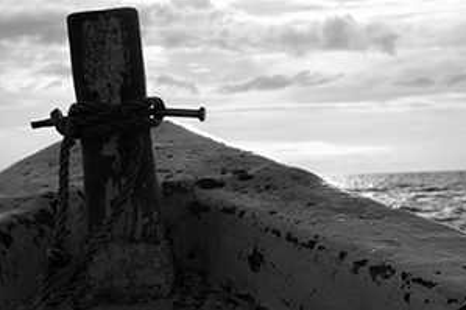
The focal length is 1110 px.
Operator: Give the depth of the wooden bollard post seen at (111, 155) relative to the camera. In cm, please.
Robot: 168 cm
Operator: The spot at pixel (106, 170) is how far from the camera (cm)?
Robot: 168 cm
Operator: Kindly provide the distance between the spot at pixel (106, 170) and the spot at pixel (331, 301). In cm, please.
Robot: 39 cm
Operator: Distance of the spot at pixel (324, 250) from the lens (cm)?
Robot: 156 cm
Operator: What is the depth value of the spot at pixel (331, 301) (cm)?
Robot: 155 cm
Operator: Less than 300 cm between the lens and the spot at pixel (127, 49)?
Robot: Yes
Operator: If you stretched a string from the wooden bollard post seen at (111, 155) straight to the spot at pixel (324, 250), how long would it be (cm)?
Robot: 36 cm
